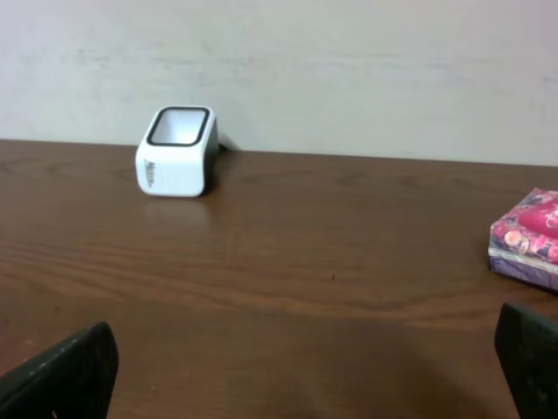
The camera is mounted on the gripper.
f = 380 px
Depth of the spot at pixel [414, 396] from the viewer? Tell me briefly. 25.7 centimetres.
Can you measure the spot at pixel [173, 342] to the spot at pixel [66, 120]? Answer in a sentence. That's roughly 51.6 centimetres.
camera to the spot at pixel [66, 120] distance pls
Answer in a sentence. It's 65.3 centimetres away.
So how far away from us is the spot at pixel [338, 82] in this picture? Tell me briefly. 55.1 centimetres, roughly.
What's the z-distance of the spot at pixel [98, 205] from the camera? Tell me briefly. About 48.7 centimetres.
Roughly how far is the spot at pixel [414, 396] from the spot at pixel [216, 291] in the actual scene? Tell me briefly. ~18.6 centimetres
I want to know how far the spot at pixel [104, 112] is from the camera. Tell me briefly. Estimated at 63.4 centimetres.
